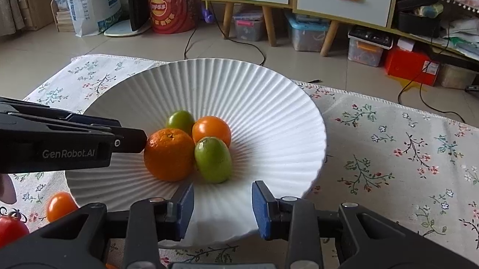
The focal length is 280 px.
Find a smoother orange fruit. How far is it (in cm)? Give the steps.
Position in the image: (169, 148)
Edges: (168, 181), (170, 128)
Size in pixels = sqrt((170 - 168)**2 + (181 - 128)**2) = 53 px
True size ~ 4.0 cm
Depth = focal length * true size / size in pixels = 280 * 4.0 / 53 = 21.1 cm
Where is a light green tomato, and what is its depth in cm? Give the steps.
Position in the image: (213, 156)
Edges: (208, 137), (218, 182)
Size in pixels = sqrt((218 - 208)**2 + (182 - 137)**2) = 46 px
True size ~ 3.4 cm
Depth = focal length * true size / size in pixels = 280 * 3.4 / 46 = 20.7 cm
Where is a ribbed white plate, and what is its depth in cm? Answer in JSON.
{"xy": [275, 123], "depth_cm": 23.3}
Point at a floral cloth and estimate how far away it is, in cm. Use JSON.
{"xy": [442, 176], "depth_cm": 20.2}
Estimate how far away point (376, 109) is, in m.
0.276
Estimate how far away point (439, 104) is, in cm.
79.5
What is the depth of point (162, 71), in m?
0.284
